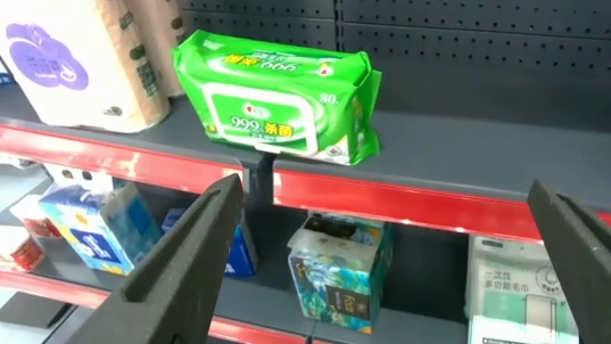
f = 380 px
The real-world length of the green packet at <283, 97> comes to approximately 191 mm.
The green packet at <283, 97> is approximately 107 mm in width.
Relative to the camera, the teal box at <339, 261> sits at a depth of 564 mm.
